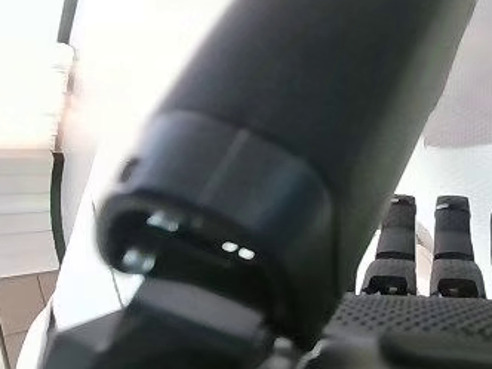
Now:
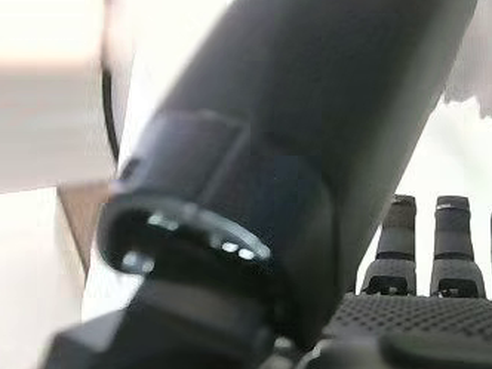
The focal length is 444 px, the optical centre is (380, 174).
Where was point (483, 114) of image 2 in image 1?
hidden
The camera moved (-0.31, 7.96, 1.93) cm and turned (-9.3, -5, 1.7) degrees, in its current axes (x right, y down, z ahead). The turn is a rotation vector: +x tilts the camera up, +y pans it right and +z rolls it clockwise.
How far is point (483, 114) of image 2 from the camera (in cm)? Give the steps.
Same point in image 1: hidden, so can't triangulate
Estimated depth ≈ 30.2 cm
